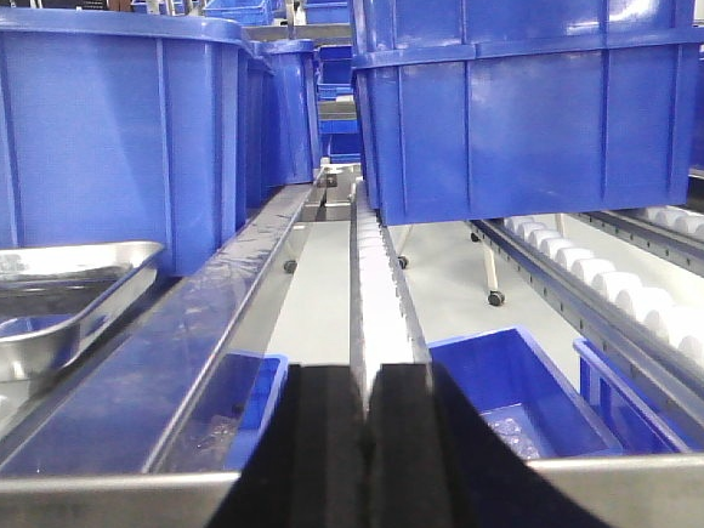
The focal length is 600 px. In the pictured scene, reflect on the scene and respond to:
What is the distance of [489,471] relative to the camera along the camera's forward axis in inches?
3.23

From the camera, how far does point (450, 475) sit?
83 millimetres

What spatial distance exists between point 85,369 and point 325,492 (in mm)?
242

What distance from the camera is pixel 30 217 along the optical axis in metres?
0.409

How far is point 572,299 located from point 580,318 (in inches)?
0.94

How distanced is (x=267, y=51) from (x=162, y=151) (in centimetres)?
43.4

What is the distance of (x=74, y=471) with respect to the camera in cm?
19.4

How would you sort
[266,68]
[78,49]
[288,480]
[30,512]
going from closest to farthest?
[288,480] → [30,512] → [78,49] → [266,68]

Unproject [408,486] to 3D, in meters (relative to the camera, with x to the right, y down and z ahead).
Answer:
(0.007, 0.029, 0.080)

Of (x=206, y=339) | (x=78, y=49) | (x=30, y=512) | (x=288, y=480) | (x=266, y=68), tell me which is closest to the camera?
(x=288, y=480)

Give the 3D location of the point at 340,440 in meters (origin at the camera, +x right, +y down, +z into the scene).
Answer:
(-0.002, 0.027, 0.092)

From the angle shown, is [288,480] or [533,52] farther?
[533,52]

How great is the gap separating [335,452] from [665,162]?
2.052 feet

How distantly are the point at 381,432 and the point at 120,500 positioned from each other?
0.293 feet

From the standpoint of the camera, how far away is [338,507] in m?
0.077

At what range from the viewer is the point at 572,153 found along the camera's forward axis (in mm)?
599

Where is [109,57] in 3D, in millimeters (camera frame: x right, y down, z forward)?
(-155, -133, 383)

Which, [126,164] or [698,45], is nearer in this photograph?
[126,164]

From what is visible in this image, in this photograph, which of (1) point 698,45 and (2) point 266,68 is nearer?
(1) point 698,45

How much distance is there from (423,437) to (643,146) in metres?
0.600

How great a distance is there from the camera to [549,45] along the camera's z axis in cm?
55.7

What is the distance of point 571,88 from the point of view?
0.576 m

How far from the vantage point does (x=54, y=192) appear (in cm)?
40.8
